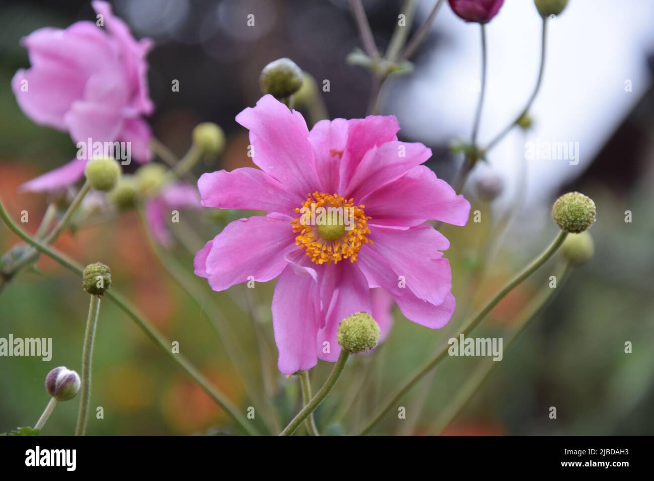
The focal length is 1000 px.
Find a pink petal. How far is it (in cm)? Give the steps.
Location: (296, 320)
Edge pixels: (292, 266), (296, 371)
Span in pixels = sqrt((296 - 292)^2 + (371 - 266)^2) = 105 px
Real span: about 2.5 cm
Distance from the camera = focal length * real span / span in pixels = 1000 * 2.5 / 105 = 23.8 cm
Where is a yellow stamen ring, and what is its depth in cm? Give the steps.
Location: (331, 229)
Edge pixels: (291, 220), (372, 241)
Span in pixels = sqrt((372 - 291)^2 + (241 - 220)^2) = 84 px
Real span: about 2.1 cm
Distance from the camera = focal length * real span / span in pixels = 1000 * 2.1 / 84 = 25.0 cm
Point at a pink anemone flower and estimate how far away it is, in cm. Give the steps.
Location: (331, 248)
Edge pixels: (206, 173), (453, 297)
Span in pixels = sqrt((453 - 206)^2 + (297 - 173)^2) = 276 px
Real span: about 6.6 cm
Distance from the camera = focal length * real span / span in pixels = 1000 * 6.6 / 276 = 23.9 cm
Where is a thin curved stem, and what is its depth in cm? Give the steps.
Location: (468, 329)
Edge pixels: (360, 433), (566, 233)
Span in pixels = sqrt((566 - 360)^2 + (433 - 233)^2) = 287 px
Real span: about 7.0 cm
Distance from the camera = focal length * real span / span in pixels = 1000 * 7.0 / 287 = 24.4 cm
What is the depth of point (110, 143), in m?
0.29
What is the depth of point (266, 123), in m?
0.23
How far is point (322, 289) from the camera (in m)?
0.24
